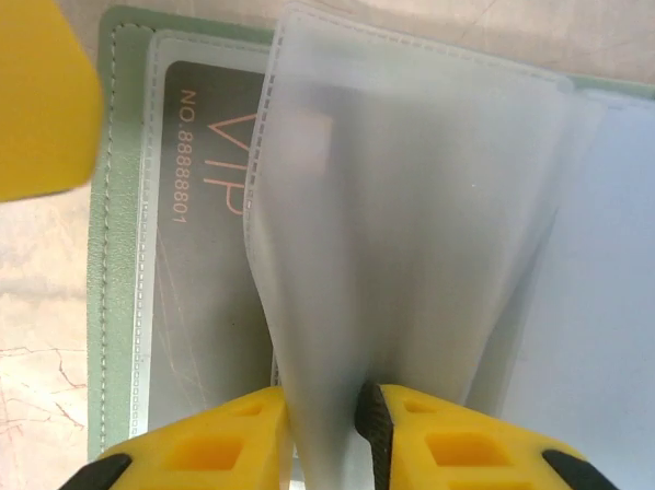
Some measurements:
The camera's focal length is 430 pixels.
Query: Can you tell how far pixel [555, 186] is from the camera?
Result: 7.9cm
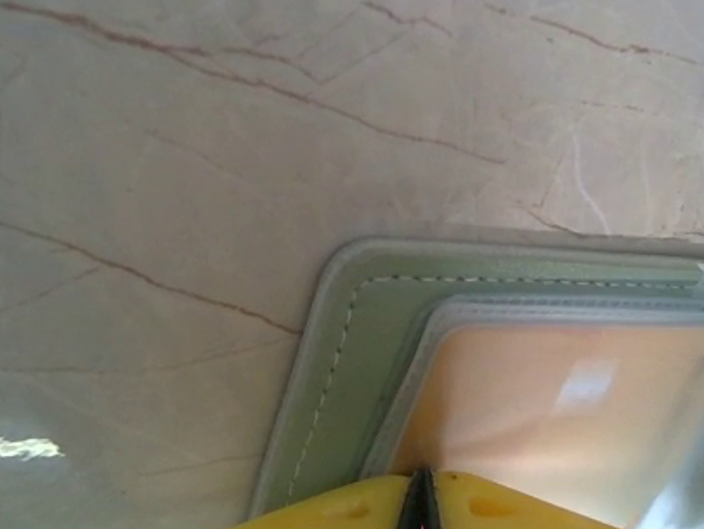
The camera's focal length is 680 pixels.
Query: Can you tell how far pixel [56, 488] is from the camera?
Result: 7.5cm
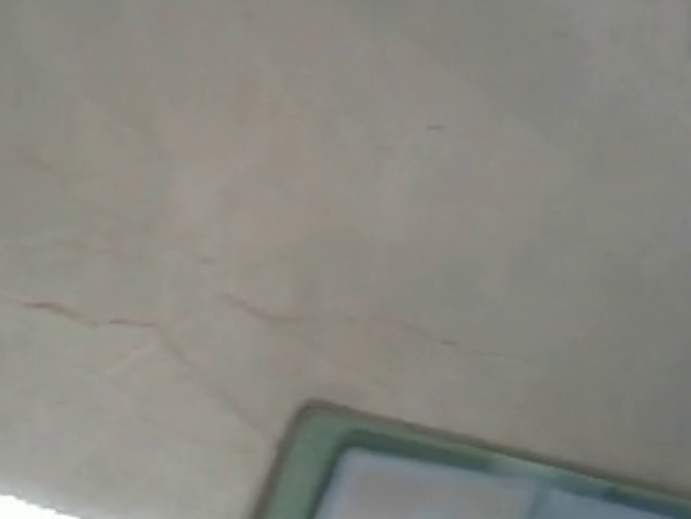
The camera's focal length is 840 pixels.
Query: Can you tell how far pixel [551, 460] is from the camera?
Result: 23.7cm
